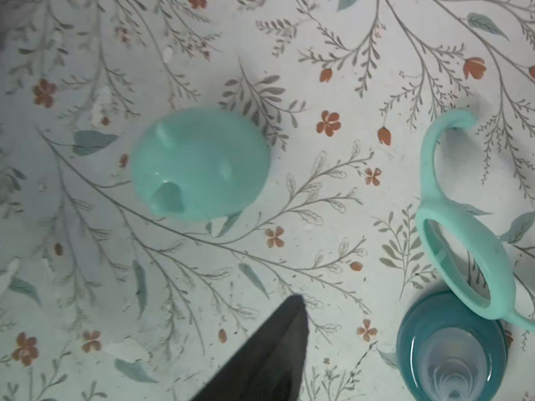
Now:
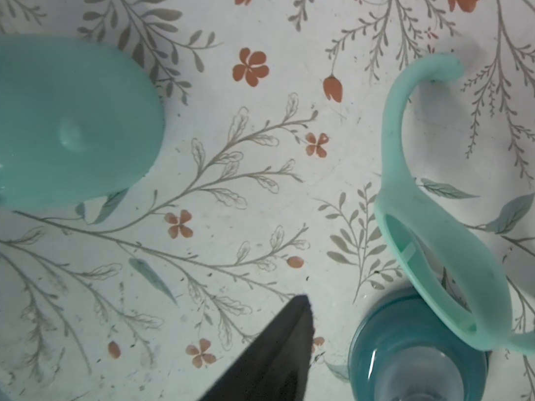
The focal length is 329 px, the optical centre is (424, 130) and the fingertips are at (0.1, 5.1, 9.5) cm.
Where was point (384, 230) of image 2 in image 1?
[423, 237]
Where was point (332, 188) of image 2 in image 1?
[383, 209]
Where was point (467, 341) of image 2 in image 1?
[487, 317]
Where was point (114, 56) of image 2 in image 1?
[240, 119]
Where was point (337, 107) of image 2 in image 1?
[387, 149]
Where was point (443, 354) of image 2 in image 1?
[470, 334]
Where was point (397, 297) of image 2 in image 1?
[433, 292]
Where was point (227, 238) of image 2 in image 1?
[308, 247]
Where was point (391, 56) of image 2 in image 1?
[424, 111]
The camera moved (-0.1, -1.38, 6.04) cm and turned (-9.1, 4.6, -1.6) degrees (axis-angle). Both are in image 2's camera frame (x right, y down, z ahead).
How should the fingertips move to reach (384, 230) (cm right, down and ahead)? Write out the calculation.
Same point in image 1: (423, 237)
Lens distortion: small
With the camera's turn undone = (423, 237) rotated by (9.1, -4.6, 1.6) degrees = (395, 181)
Parallax in y = 181 - 230 = -49 px
Pixels from centre = 181 - 130 = 51 px
Depth = (focal length * move down - pixels from centre * move ahead) / parallax = (329 * (-1.38) - 51 * 6.04) / (-49) = (-454.02 - 308.04) / (-49) = -762.06 / (-49) = 15.6 cm
Right of the camera ~ -1.9 cm
Down from the camera ~ 4.4 cm
From the fingertips = (right, down, depth) - fingertips = (-1.9, 4.4, 15.6) - (0.1, 5.1, 9.5) = (-2.0, -0.7, 6.1) cm
Between the fingers? no
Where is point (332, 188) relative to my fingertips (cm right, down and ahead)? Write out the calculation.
Same point in image 1: (383, 209)
Lens distortion: small, but non-square pixels can throw off triangulation
Depth ~ 16.2 cm
Right of the camera ~ -4.6 cm
Down from the camera ~ 2.7 cm
From the fingertips = (right, down, depth) - fingertips = (-4.6, 2.7, 16.2) - (0.1, 5.1, 9.5) = (-4.7, -2.4, 6.7) cm
Between the fingers? no
